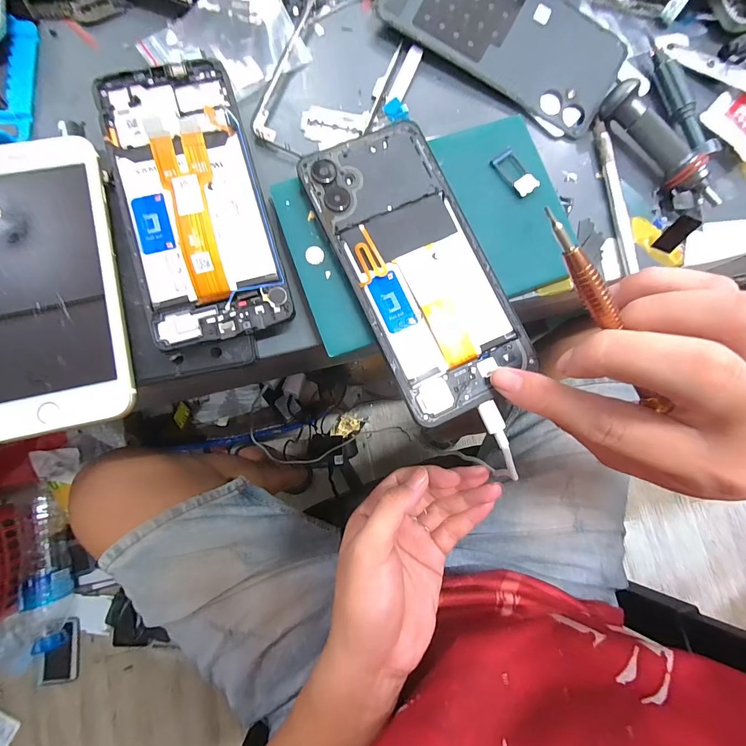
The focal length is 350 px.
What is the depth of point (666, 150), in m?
0.224
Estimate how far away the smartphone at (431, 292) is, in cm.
19.6
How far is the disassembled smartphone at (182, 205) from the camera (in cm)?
19.1
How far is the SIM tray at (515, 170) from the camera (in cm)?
21.5
